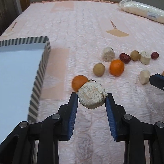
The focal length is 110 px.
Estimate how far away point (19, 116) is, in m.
0.151
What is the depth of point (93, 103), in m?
0.110
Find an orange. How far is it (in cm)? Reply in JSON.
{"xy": [79, 82], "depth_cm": 17.5}
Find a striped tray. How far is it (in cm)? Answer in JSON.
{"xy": [35, 82], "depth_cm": 15.8}
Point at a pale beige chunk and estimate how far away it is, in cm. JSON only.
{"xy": [91, 97], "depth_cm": 11.2}
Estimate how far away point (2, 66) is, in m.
0.210
